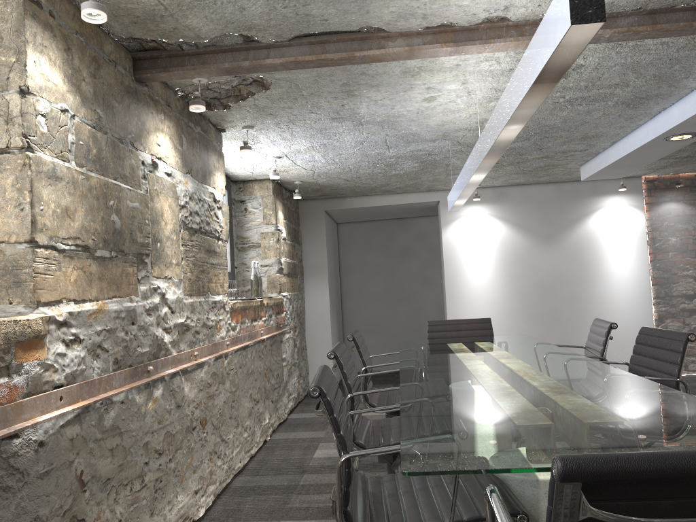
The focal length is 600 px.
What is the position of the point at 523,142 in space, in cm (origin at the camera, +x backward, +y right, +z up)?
(-460, 134, 90)

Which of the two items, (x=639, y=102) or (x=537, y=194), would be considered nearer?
(x=639, y=102)

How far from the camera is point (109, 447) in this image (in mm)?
2140

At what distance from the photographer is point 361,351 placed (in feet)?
11.6

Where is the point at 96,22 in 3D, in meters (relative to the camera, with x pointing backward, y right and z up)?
(-1.91, -0.80, 0.76)

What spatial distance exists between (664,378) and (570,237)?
428 centimetres

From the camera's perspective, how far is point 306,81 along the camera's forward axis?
3021 mm

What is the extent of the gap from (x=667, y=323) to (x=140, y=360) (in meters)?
5.49

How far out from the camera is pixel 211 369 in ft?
10.9

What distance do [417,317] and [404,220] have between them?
130 cm

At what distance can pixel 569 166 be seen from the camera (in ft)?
18.7

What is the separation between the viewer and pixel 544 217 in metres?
6.59

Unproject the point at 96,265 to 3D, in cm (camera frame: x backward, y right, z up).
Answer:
(-214, -89, -2)

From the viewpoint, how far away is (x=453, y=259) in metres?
6.65

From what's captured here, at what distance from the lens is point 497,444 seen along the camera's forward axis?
1.43m

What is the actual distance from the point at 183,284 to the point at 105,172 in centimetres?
87

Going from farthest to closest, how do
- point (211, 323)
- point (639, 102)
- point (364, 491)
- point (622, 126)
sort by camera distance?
point (622, 126), point (639, 102), point (211, 323), point (364, 491)

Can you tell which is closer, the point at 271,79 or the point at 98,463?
the point at 98,463

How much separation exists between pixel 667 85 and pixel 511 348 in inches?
67.9

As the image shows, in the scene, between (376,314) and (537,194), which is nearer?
(537,194)

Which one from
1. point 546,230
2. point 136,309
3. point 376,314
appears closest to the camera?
point 136,309

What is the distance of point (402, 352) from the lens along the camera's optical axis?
360 centimetres

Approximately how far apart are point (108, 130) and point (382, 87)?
4.79 feet
